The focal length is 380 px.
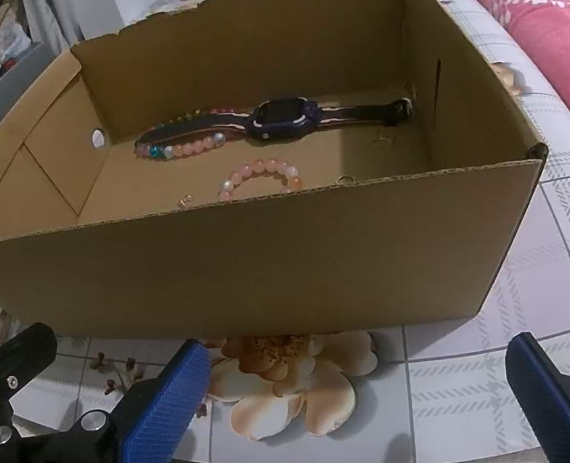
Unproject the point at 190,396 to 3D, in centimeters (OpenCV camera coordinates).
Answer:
(-2.8, 4.6, 9.8)

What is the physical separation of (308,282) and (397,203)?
0.05 metres

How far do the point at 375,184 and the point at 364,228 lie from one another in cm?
2.0

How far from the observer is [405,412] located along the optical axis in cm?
15.6

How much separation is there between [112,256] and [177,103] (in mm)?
233

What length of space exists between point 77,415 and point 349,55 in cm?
32.6

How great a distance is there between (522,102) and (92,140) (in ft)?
1.24

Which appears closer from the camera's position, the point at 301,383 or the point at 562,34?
the point at 301,383

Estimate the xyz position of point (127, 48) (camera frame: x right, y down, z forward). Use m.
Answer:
(-0.141, -0.154, 0.280)

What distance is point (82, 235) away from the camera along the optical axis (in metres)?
0.12

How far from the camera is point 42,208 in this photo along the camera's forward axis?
255 millimetres

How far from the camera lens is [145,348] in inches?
8.35

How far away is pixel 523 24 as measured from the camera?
0.32m

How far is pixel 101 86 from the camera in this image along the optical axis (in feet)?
1.01

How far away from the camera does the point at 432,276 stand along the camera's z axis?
0.14m

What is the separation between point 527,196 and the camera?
9.5 cm

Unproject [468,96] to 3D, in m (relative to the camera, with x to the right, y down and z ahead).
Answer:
(0.075, -0.058, 0.140)

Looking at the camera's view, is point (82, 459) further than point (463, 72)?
No

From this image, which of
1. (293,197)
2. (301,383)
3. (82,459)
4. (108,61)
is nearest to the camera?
(82,459)

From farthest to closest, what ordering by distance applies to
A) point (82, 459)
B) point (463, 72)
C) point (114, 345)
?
1. point (114, 345)
2. point (463, 72)
3. point (82, 459)

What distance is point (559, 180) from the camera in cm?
19.2

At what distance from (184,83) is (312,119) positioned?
12.2cm

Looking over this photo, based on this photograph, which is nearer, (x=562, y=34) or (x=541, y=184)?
(x=541, y=184)
